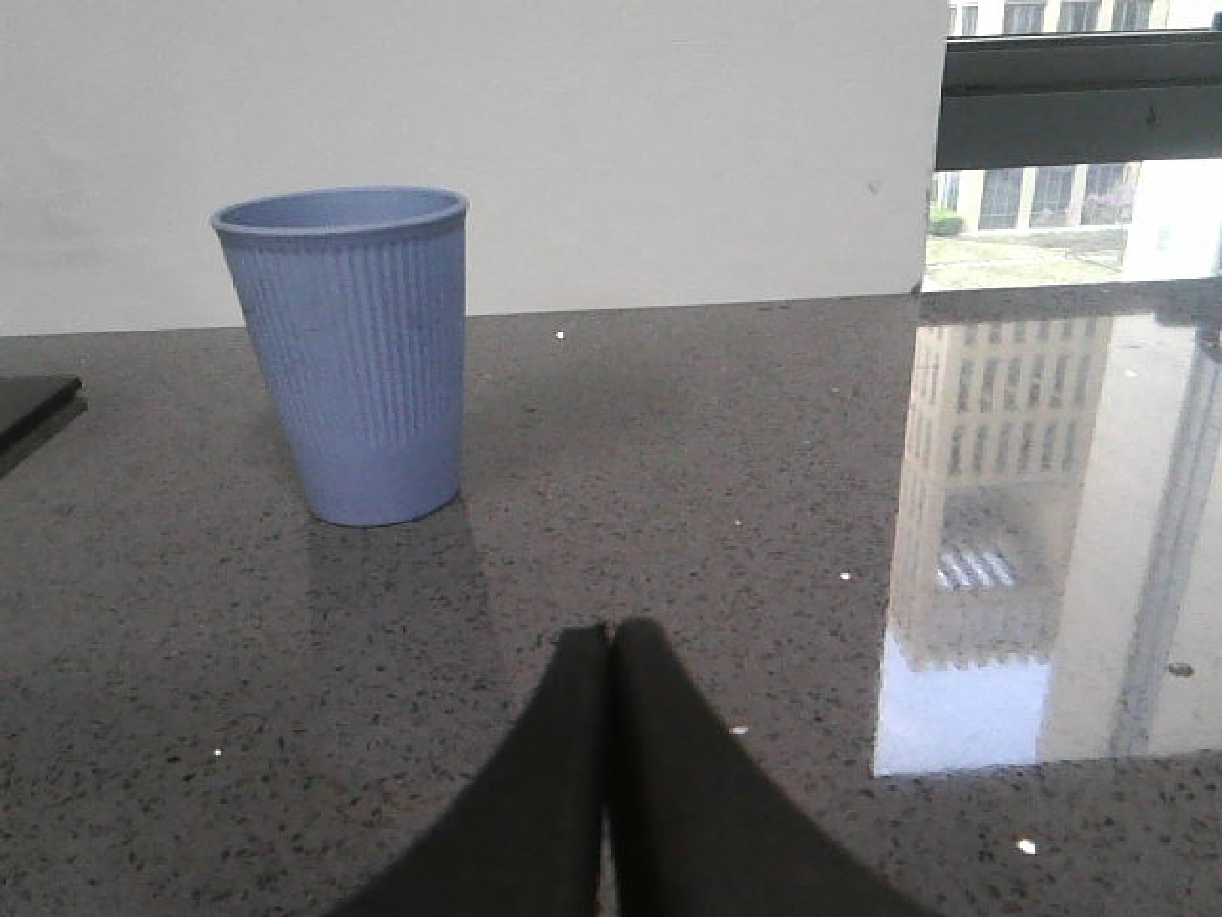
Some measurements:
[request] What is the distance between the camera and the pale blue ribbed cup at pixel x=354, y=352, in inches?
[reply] 11.6
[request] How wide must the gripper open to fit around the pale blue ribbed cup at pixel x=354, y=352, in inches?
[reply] 2.6
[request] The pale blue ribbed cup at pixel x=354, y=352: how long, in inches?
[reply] 4.8
